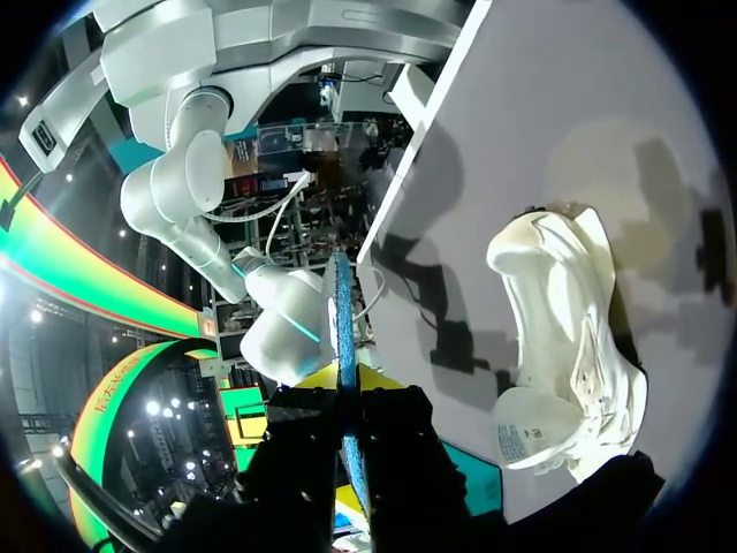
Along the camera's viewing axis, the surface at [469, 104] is 25.6 centimeters out.
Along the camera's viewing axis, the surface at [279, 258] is 229.8 centimeters out.
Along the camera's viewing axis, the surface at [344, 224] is 306.1 centimeters out.
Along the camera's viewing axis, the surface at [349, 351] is 9.7 centimeters out.
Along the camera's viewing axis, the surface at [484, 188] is 28.4 centimeters out.
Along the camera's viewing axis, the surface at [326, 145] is 340.2 centimeters out.
